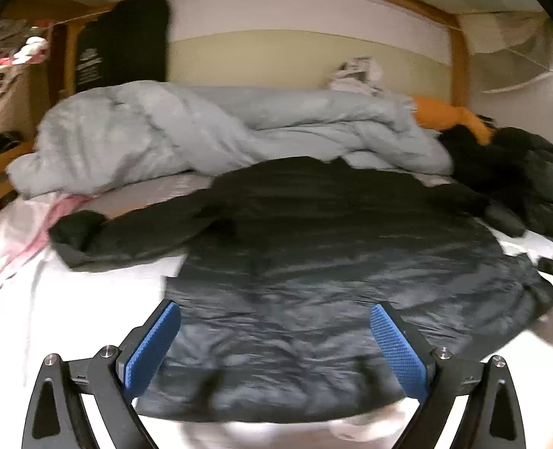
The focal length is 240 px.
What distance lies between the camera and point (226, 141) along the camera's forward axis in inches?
20.28

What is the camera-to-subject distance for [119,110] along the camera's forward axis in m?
0.53

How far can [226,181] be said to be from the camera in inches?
17.28

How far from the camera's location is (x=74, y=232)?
281 mm

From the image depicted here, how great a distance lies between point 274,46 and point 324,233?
89.4 cm

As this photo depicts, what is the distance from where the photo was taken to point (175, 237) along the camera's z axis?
31.5 centimetres

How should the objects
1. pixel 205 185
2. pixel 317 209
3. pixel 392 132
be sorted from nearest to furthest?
1. pixel 317 209
2. pixel 205 185
3. pixel 392 132

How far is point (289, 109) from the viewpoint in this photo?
23.84 inches

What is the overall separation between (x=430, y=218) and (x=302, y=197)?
0.25 meters

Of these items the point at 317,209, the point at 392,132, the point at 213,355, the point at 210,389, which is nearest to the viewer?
the point at 210,389

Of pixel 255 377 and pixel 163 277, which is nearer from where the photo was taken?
pixel 255 377

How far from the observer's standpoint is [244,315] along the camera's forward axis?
0.715 ft

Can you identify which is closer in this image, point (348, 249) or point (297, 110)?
point (348, 249)

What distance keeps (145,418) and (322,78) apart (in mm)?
1126

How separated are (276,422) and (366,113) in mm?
720

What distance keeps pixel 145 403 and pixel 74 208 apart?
0.59 meters

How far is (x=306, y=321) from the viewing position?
8.18 inches

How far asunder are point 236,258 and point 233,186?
0.16 metres

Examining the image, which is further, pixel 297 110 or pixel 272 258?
pixel 297 110

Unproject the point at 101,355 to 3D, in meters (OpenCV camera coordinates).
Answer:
(-0.064, 0.047, 0.057)

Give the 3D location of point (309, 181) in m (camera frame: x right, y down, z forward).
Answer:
(0.063, -0.083, 0.442)

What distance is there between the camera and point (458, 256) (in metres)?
0.27

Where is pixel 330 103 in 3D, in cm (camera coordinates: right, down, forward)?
(15.6, -35.1, 59.9)
